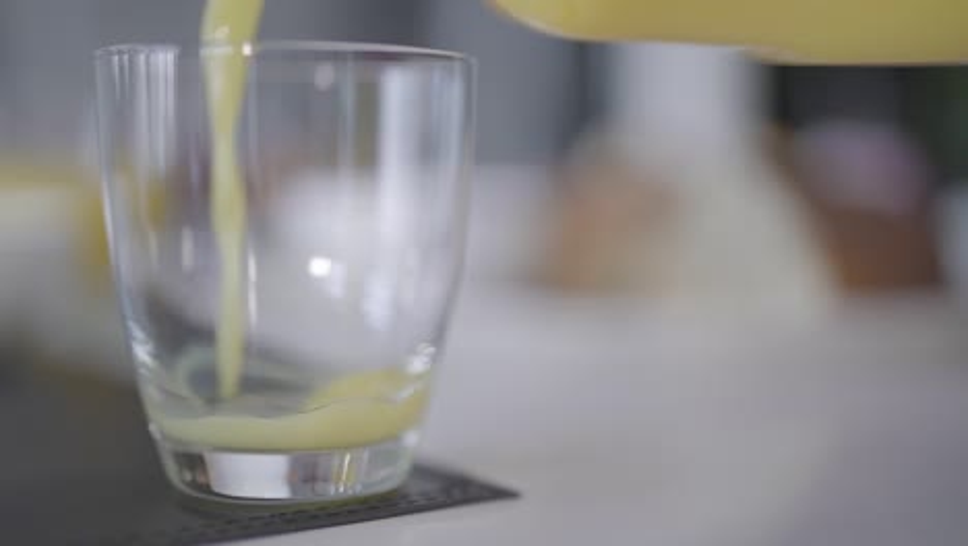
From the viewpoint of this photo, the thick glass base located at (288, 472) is 0.475 m away.
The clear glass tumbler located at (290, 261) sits 0.502 m from the camera.
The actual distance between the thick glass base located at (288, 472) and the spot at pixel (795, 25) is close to 0.161 m.
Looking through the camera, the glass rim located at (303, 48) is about 0.480 m away.
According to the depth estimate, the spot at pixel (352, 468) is 0.483 m from the camera.
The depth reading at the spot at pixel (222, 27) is 0.482 m.
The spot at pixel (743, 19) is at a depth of 0.517 m.
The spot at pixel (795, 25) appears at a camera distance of 0.520 m.
